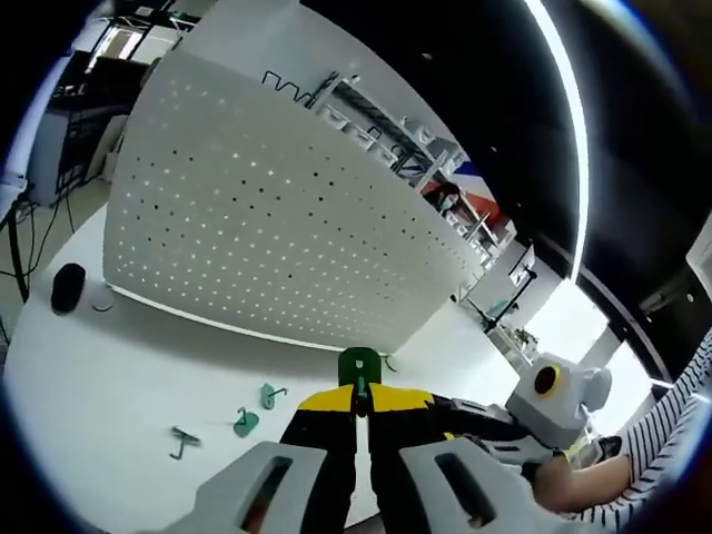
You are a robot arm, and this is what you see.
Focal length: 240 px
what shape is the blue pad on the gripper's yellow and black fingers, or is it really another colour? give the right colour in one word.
green

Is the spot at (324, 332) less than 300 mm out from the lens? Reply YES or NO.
NO

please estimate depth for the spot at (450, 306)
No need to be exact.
~1737 mm

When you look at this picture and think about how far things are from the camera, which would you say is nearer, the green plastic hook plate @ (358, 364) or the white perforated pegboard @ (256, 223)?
The green plastic hook plate

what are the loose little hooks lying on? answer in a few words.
the white tabletop

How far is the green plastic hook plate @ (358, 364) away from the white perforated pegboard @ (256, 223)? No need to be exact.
~245 mm

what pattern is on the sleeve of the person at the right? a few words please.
black and white stripes

